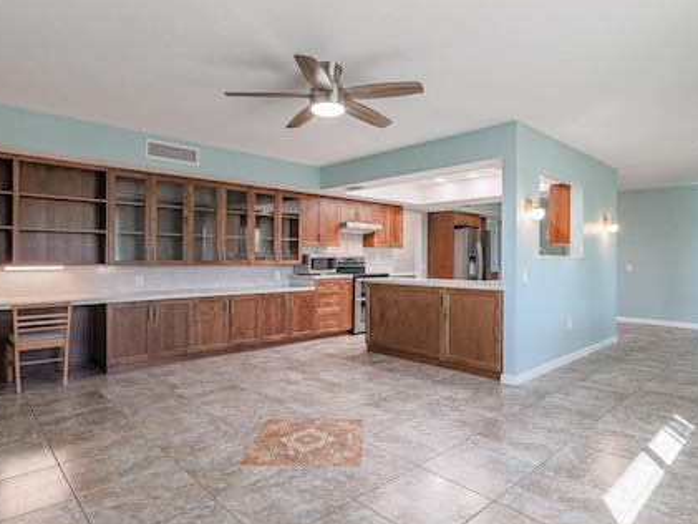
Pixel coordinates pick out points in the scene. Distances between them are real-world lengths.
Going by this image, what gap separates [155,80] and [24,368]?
3.37 m

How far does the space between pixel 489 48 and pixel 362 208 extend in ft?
15.6

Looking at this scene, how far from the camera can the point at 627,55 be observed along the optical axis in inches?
108

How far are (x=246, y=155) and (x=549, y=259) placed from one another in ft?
12.7

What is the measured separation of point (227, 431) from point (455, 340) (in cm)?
252

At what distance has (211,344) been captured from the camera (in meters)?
5.44

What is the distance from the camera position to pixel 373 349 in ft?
18.7

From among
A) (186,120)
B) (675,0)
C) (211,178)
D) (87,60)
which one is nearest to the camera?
(675,0)

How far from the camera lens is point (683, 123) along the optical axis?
4.09 meters

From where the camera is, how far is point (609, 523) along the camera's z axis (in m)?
2.00

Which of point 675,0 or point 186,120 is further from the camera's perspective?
point 186,120

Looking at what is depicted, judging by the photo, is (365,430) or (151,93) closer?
(365,430)

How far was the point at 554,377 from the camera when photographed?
441 centimetres

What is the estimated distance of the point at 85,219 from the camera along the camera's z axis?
5.09m

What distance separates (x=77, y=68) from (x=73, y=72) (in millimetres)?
84

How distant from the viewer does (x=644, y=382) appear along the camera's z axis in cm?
421

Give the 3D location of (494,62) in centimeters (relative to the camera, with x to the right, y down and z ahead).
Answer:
(98, -134, 290)

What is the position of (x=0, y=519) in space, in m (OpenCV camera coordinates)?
(-1.59, 1.18, 2.16)

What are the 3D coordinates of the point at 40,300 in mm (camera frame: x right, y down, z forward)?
(-2901, 365, 4388)

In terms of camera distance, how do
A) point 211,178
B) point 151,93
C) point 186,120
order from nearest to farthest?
point 151,93 → point 186,120 → point 211,178

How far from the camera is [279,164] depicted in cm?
607

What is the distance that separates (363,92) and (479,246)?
6335mm

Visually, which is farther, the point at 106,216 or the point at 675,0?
the point at 106,216
